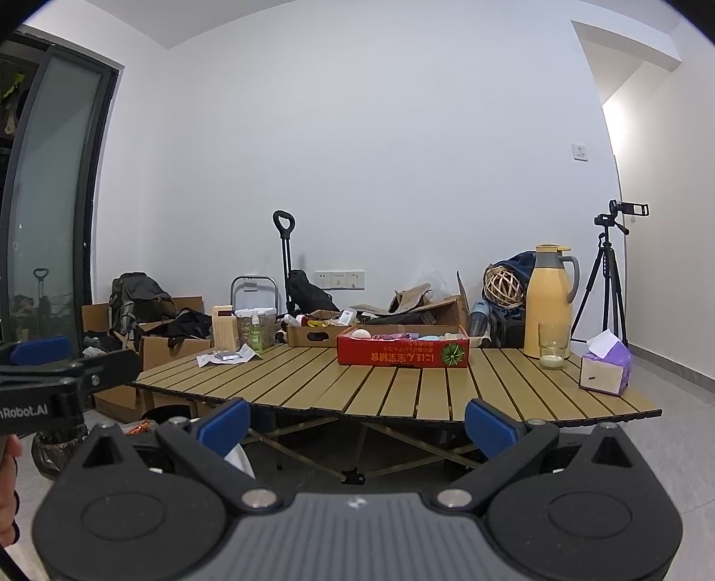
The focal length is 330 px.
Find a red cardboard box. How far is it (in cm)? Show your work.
Location: (353, 351)
Opposite edges: (337, 346), (468, 346)
Span in pixels = 468 - 337 = 131 px
Real span ≈ 32.0 cm
Distance = focal length × real span / span in pixels = 330 × 32.0 / 131 = 80.6 cm
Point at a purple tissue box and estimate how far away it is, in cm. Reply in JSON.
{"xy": [607, 376], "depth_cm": 50.5}
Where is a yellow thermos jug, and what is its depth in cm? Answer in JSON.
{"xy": [549, 293], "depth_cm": 76.6}
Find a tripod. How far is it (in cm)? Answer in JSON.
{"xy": [604, 263], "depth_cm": 110.3}
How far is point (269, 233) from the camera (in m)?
1.680
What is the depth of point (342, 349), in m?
0.824
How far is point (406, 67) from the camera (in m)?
1.399
